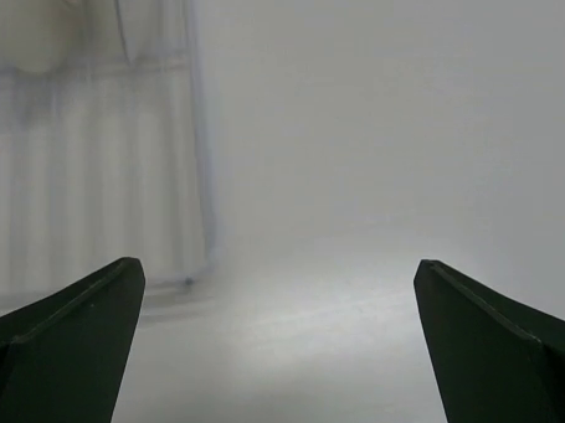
### So how far away from us is pixel (126, 341) in this picture? Reply in plain English.
I'd say 0.137 m.

### Guess how far pixel (522, 227) is from the lens. Reply in plain English.
The depth is 0.393 m.

### Hey, which is nearer the camera, pixel (158, 35) or pixel (352, 251)? Reply in plain English.
The nearer one is pixel (352, 251).

### How far does pixel (246, 355) sit from pixel (401, 26)? Reply in plain English.
roughly 0.325 m

### What depth does the camera see pixel (401, 26) at? Reply in plain English.
Its depth is about 0.453 m.

